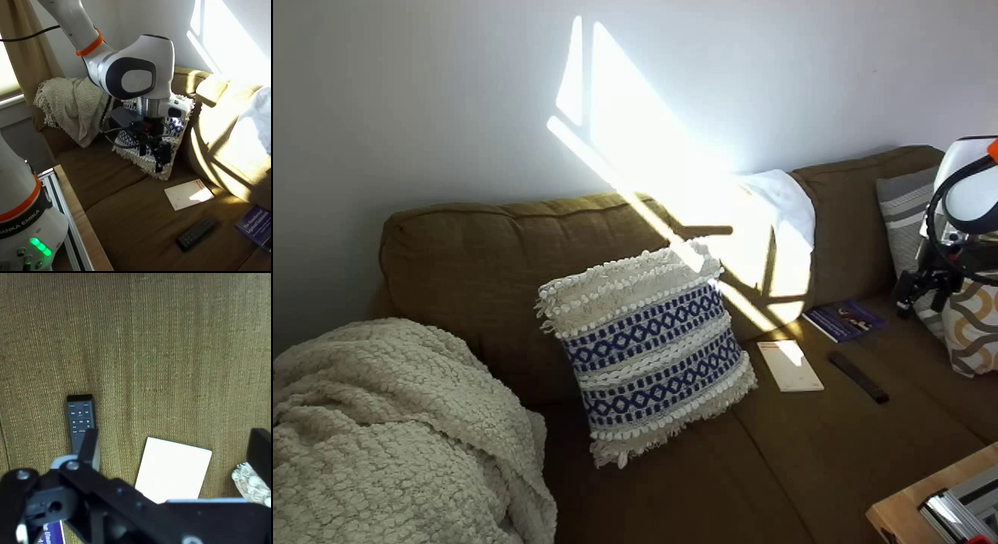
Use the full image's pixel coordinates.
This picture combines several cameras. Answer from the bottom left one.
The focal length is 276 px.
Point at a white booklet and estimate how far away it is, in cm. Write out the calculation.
Location: (172, 469)
Edges: (140, 465), (203, 481)
Size in pixels = sqrt((203 - 140)^2 + (481 - 465)^2) = 65 px
Physical size: about 12.6 cm
Distance from the camera = focal length * physical size / size in pixels = 276 * 12.6 / 65 = 53.5 cm
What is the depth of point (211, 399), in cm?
49.6
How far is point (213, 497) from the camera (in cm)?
54.3
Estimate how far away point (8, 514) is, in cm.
8.6
